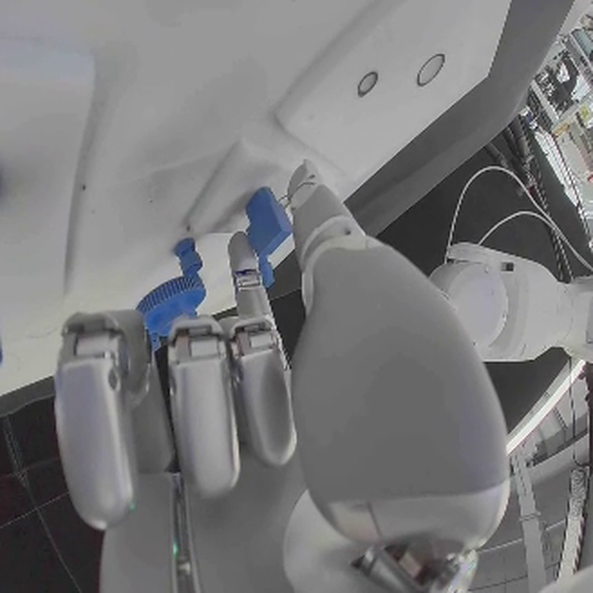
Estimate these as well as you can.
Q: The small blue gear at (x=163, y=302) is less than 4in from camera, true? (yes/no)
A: no
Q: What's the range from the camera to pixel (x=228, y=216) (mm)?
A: around 140mm
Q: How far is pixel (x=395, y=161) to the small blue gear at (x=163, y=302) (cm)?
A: around 25.3cm
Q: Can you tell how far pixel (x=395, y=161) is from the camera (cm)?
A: around 24.1cm
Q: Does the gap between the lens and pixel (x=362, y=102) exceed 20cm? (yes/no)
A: no
